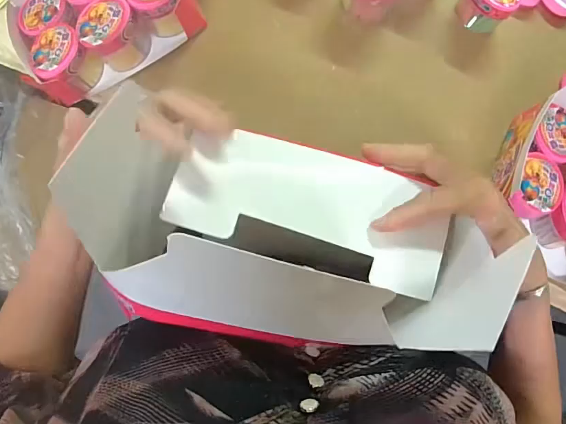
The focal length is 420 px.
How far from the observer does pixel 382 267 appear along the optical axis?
28.5cm

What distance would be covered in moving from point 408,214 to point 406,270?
0.130ft

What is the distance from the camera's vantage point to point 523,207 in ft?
1.180

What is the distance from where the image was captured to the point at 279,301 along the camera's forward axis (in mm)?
246

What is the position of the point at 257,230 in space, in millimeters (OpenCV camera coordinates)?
(-16, 11, 269)

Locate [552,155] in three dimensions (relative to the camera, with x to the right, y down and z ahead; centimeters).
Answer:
(27.5, -5.8, 36.7)

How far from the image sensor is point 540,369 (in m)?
0.281

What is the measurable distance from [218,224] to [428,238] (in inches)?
5.69

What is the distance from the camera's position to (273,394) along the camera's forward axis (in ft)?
0.706

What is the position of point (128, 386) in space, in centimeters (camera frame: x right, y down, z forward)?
(-8.0, 9.0, 19.6)

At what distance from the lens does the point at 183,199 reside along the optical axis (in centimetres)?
26.4

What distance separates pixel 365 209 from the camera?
288 millimetres

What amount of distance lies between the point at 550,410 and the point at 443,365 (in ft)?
0.581

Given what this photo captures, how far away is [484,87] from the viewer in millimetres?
458

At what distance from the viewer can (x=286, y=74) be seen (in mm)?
444
